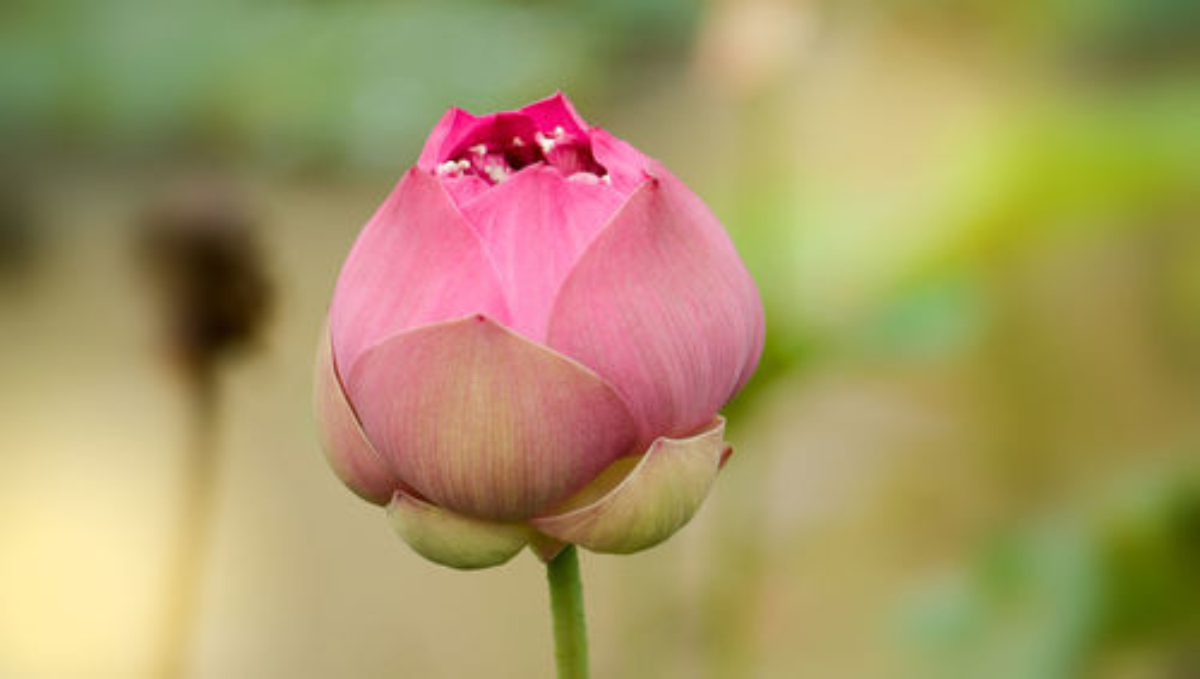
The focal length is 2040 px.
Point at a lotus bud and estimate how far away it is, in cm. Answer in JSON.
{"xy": [536, 344], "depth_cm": 43.3}
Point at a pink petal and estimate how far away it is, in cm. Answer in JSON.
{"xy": [488, 418], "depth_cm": 43.5}
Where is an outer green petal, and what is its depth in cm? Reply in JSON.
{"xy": [644, 497], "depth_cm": 44.9}
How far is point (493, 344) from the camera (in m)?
0.432
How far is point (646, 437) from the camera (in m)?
0.454
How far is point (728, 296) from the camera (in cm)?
45.8
